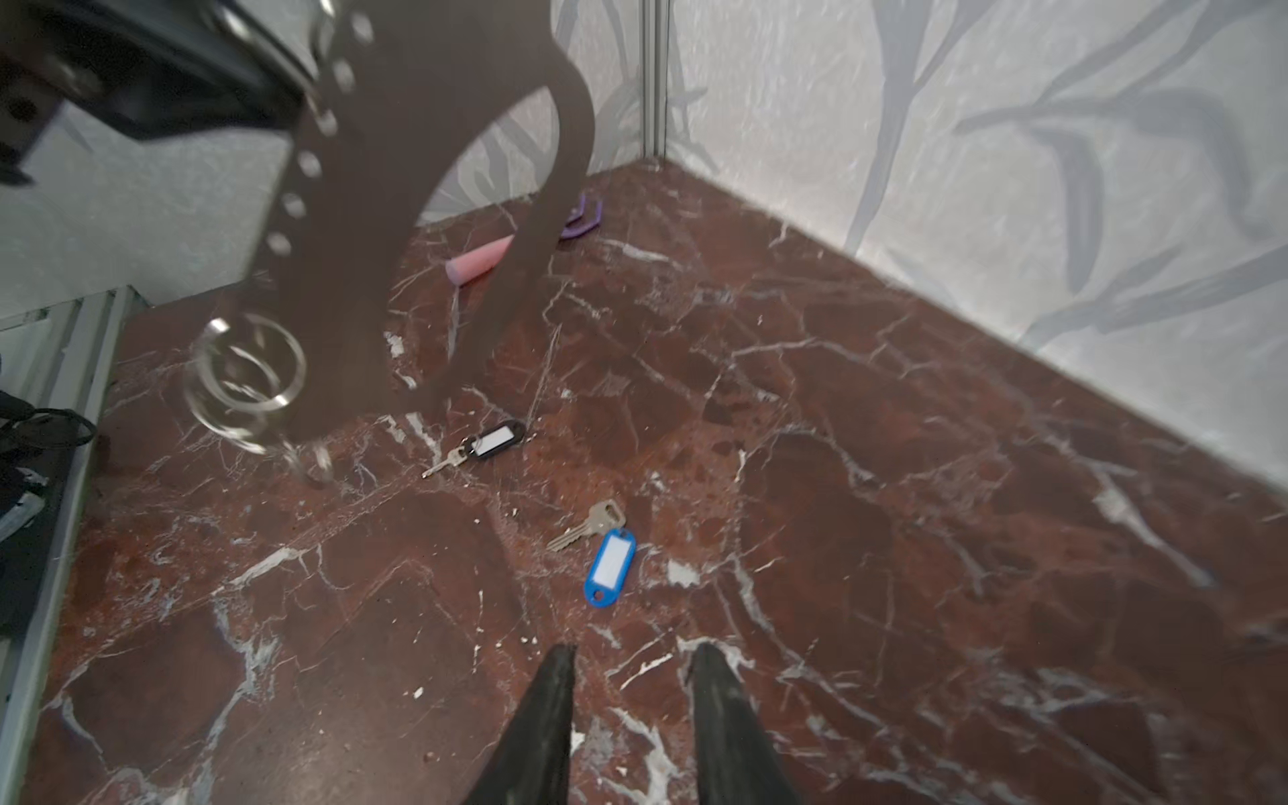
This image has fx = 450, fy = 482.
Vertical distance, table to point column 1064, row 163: 121mm
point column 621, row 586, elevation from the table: 0mm
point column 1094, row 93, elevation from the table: 165mm
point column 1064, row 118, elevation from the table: 148mm
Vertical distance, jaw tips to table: 172mm
